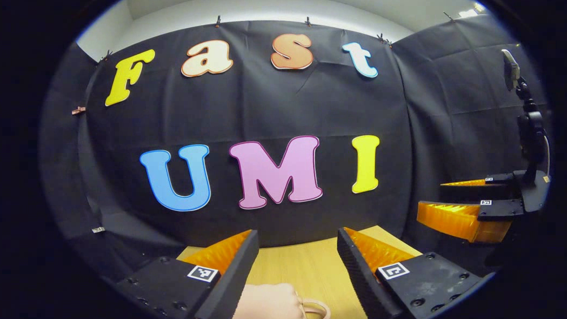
The surface at (212, 179) lies at a distance from the surface at (328, 212) of about 18.5 in.
The distance of the surface at (225, 199) from the surface at (200, 130) is about 11.7 in.
The depth of the surface at (212, 179) is 23.1 in.
As far as I can tell, the surface at (200, 130) is 22.2 in from the camera.
A string stretched from the surface at (349, 107) to the surface at (275, 79) would measure 12.5 in.
Relative to the camera, the surface at (277, 170) sits at a depth of 23.9 in.
